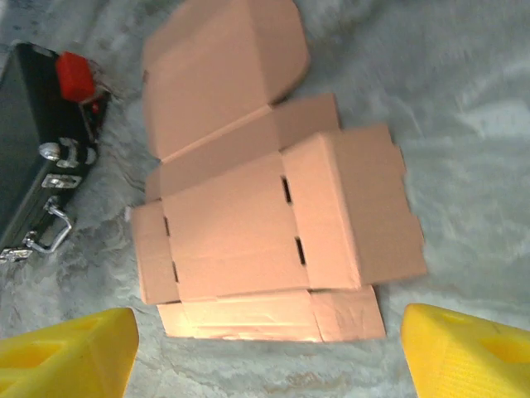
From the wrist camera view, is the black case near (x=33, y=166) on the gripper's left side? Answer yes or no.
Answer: yes
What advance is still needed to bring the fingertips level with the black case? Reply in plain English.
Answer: 12.1 in or so.
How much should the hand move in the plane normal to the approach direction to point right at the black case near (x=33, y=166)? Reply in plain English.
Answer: Move the gripper 11.3 in to the left and 2.3 in down.
